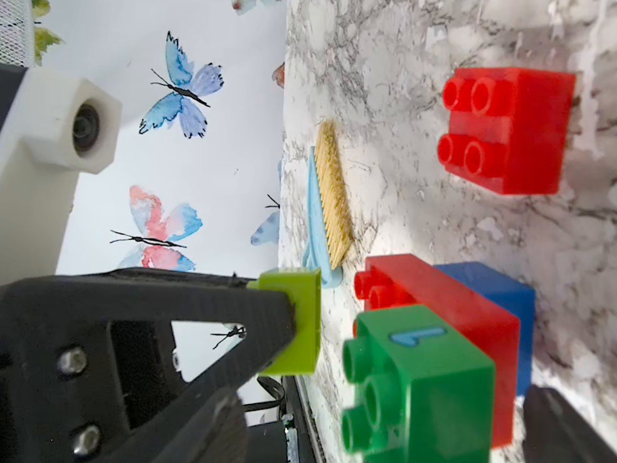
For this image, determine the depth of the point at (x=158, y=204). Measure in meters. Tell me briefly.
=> Close to 0.688m.
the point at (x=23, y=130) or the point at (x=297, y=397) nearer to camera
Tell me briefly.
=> The point at (x=23, y=130), by the look of it.
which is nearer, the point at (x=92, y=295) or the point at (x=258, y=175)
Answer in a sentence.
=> That would be the point at (x=92, y=295).
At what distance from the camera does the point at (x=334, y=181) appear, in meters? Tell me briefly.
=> About 0.317m.
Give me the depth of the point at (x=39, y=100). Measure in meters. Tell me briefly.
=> Maybe 0.142m.
